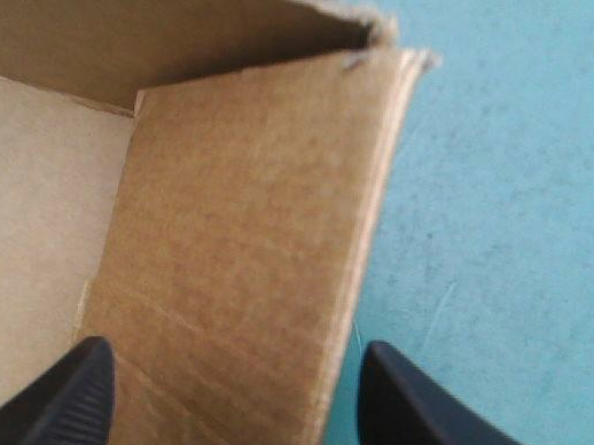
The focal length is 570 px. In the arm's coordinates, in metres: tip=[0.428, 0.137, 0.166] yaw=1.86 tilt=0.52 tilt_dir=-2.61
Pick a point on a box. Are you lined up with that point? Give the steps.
Box: at (216, 119)
Spot straight below the gripper: (235, 379)
Gap right in the picture: about -0.006 m
Gap up in the picture: about 0.059 m
Picture right, in the arm's axes = (cos(yaw), sin(yaw)) = (cos(1.86), sin(1.86)) = (-0.285, 0.958)
Picture up, in the arm's axes = (-sin(yaw), cos(yaw)) = (-0.958, -0.285)
Move = gap right * picture right + gap up * picture up = -0.006 * (-0.285, 0.958) + 0.059 * (-0.958, -0.285) = (-0.055, -0.023) m
Target = tip + move = (0.428, 0.137) + (-0.055, -0.023) = (0.373, 0.114) m
Length of the move = sqrt((-0.055)^2 + (-0.023)^2) = 0.060 m
Lined up (within 0.02 m)? 0.060 >= 0.02, so no
